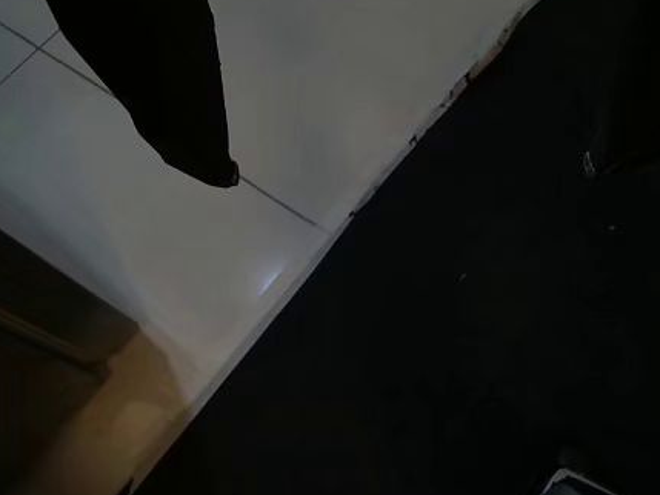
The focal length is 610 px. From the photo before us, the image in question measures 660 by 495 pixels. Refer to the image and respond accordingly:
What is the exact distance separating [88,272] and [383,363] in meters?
0.333

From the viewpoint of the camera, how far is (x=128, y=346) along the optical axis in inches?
24.28

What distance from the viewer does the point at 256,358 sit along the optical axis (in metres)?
0.594

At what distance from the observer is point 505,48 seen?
730 millimetres

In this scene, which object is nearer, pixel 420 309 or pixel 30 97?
pixel 420 309

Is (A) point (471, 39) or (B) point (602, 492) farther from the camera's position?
(A) point (471, 39)

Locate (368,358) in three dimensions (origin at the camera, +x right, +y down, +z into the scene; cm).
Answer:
(3.7, 10.5, 57.6)

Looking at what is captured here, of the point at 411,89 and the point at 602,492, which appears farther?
the point at 411,89

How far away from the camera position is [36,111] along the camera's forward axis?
31.78 inches

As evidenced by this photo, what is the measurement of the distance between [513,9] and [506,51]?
7.3 centimetres

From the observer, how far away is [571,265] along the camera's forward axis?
586 millimetres

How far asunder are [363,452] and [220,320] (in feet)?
0.617

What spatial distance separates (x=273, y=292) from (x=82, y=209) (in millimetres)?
258

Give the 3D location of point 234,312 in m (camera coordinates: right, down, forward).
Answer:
(-0.093, 0.064, 0.606)

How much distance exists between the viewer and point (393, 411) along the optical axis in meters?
0.545

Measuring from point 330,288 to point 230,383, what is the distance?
134mm

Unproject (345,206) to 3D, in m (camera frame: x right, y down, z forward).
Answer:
(0.018, -0.044, 0.666)

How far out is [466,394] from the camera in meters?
0.545

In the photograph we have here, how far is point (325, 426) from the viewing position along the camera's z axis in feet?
1.802

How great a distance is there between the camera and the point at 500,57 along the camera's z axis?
725 millimetres

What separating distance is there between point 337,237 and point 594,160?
0.547 meters
